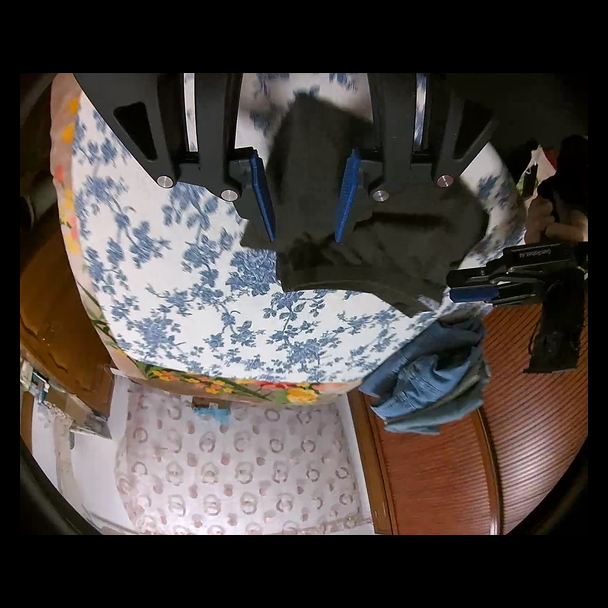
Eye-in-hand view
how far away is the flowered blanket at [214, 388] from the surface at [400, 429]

Estimated: 107.1 centimetres.

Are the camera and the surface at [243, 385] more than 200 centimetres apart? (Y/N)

N

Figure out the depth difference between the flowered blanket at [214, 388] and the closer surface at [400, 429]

It's 74.9 centimetres deeper.

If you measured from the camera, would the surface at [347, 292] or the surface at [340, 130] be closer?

It's the surface at [340, 130].

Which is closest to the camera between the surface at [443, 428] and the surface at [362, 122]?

The surface at [362, 122], I think.

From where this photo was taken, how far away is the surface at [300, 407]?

Approximately 200.8 centimetres.

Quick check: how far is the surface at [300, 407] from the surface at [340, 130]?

My estimate is 228.1 centimetres.

